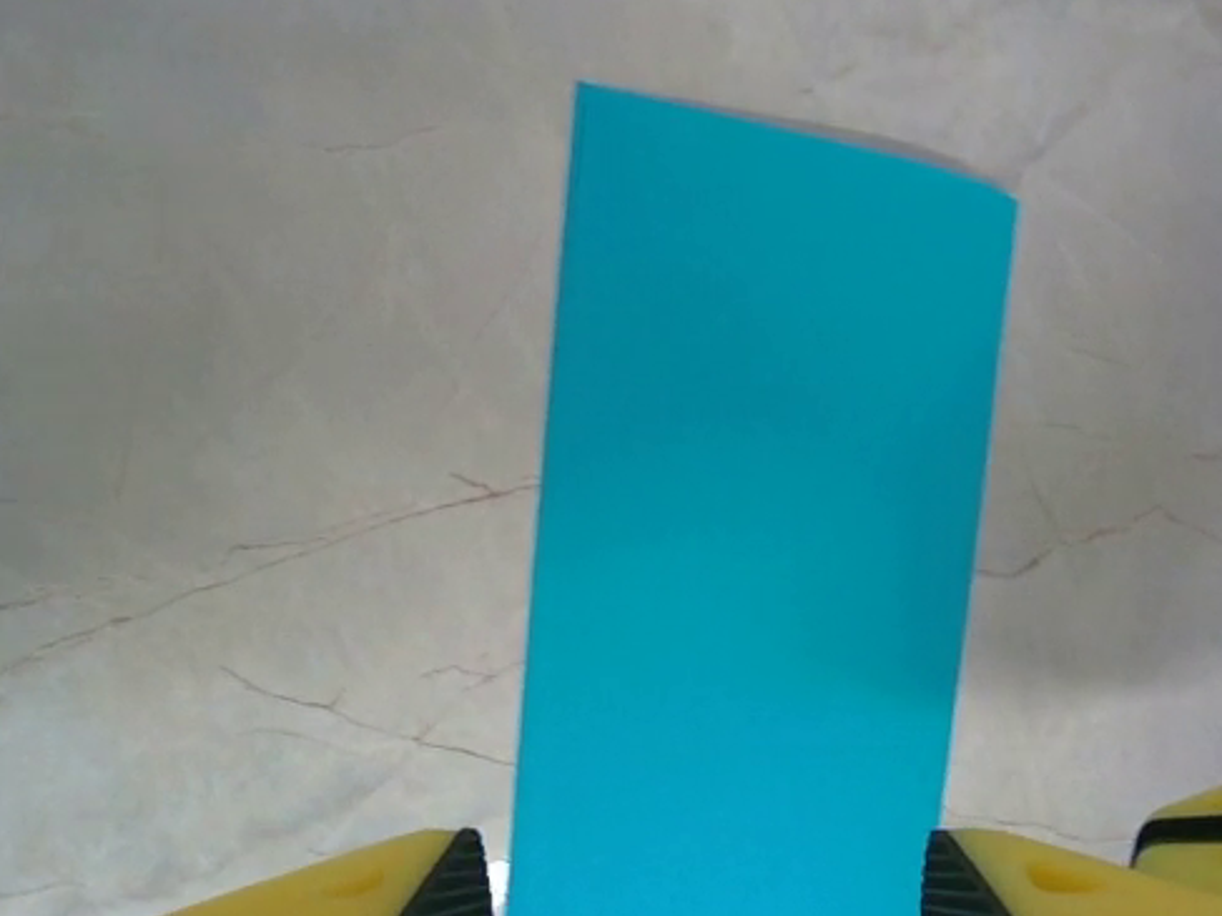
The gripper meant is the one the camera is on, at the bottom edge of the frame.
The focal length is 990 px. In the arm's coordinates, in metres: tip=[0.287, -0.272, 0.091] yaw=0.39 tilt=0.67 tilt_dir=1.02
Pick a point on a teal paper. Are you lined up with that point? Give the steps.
Teal paper: pixel (786, 297)
Where the gripper would land if lowered straight down: (448, 701)
Gap right in the picture ≈ 0.063 m
Gap up in the picture ≈ 0.066 m
Picture right, in the arm's axes = (cos(yaw), sin(yaw)) = (cos(0.39), sin(0.39)) = (0.925, 0.380)
Picture up, in the arm's axes = (-sin(yaw), cos(yaw)) = (-0.380, 0.925)
Move = gap right · picture right + gap up · picture up = 0.063 · (0.925, 0.380) + 0.066 · (-0.380, 0.925) = (0.033, 0.085) m
Target = tip + move = (0.287, -0.272) + (0.033, 0.085) = (0.320, -0.187) m
Length of the move = √(0.033² + 0.085²) = 0.091 m
Lined up (within 0.02 m)? 0.091 ≥ 0.02, so no
